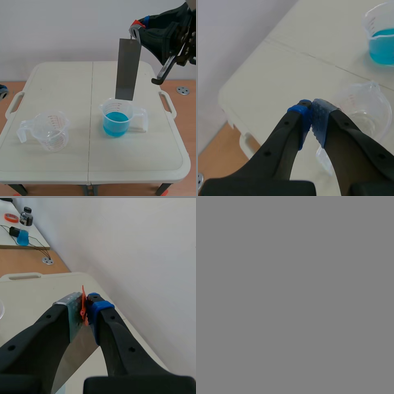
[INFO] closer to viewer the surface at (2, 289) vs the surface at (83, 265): The surface at (2, 289)
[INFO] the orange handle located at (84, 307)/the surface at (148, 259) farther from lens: The surface at (148, 259)
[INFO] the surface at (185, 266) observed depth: 21 inches
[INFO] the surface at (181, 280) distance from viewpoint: 22 inches
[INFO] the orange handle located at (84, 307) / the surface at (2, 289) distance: 16 inches
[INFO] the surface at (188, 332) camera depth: 22 inches
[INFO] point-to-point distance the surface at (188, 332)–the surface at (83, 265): 25 inches
